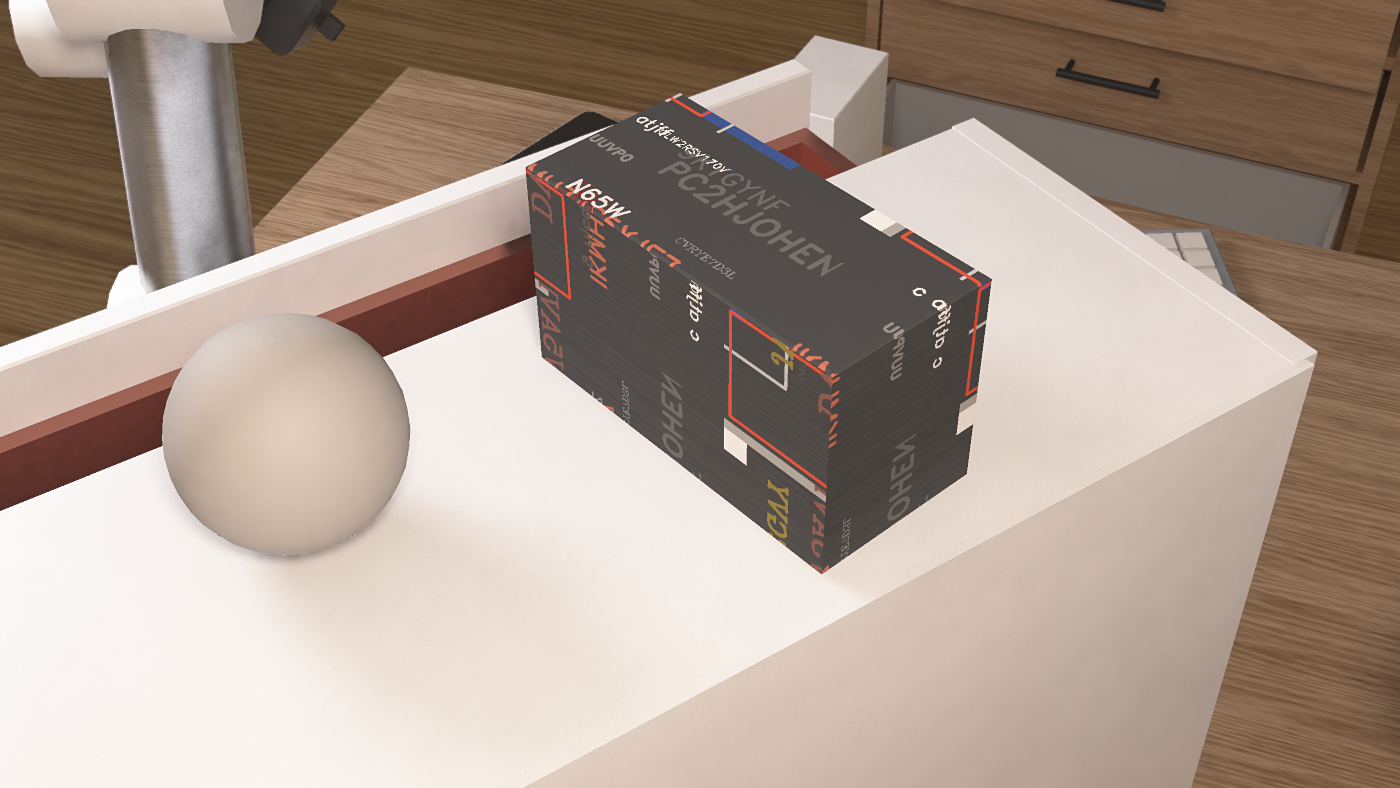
I'd like the distance from the camera to the ball seen at (286, 434). Report lengths in mm.
455 mm.
Depth estimate for point (805, 564), please. Report lengths in mm.
495 mm.
What distance separates point (574, 132) from the camera, in mm?
1232 mm.
the camera and the box seen at (758, 324) less than 200 mm apart? True or false?
False.
